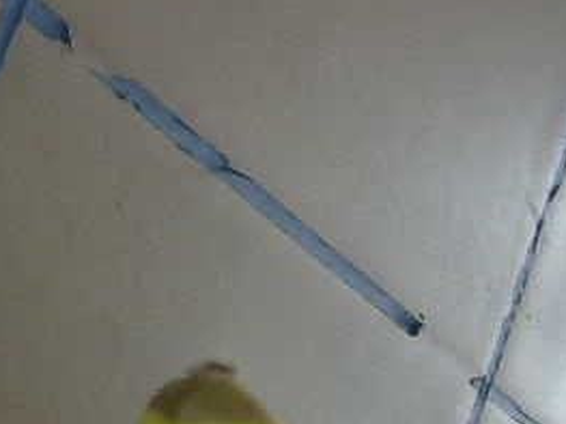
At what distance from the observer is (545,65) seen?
65.0 cm

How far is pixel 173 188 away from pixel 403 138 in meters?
0.17

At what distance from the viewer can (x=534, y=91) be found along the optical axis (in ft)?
2.11

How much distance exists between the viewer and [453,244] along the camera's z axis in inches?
23.21

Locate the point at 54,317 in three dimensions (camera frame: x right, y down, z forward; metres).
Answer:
(-0.088, 0.041, 0.381)

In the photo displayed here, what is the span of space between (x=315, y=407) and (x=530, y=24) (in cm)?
27.7

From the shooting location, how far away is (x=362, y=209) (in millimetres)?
524

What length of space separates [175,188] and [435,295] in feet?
0.70

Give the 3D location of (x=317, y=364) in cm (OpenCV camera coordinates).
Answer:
(1.7, 7.7, 50.6)

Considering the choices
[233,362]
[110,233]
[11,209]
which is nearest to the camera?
[11,209]

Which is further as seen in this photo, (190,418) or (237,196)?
(237,196)

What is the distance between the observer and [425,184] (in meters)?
0.56

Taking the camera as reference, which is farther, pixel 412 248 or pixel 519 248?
pixel 519 248

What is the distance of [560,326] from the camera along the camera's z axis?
0.70 m

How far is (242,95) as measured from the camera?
451 millimetres

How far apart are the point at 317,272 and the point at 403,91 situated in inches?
4.35

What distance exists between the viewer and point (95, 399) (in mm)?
400

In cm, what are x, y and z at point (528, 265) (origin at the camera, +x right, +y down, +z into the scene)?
(15.5, 3.5, 65.9)

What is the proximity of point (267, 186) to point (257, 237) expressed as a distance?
2.4 centimetres

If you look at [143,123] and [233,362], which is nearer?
[143,123]

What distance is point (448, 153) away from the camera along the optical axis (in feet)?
1.90

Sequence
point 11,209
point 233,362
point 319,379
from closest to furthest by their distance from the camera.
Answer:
1. point 11,209
2. point 233,362
3. point 319,379

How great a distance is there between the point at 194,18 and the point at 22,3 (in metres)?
0.09
